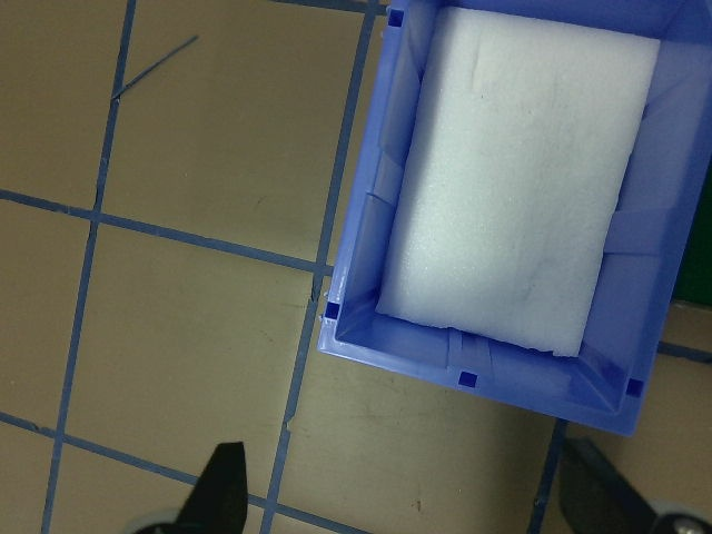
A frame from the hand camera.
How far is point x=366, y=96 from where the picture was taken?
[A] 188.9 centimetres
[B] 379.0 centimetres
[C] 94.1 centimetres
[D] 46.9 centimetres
[D] 46.9 centimetres
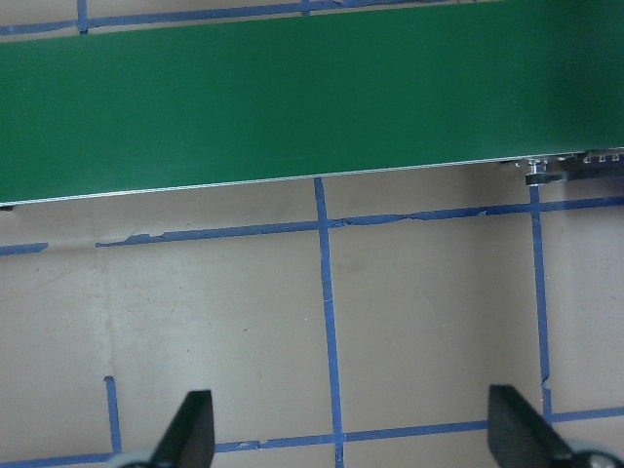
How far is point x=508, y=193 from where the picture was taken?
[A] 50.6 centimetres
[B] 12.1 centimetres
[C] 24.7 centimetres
[A] 50.6 centimetres
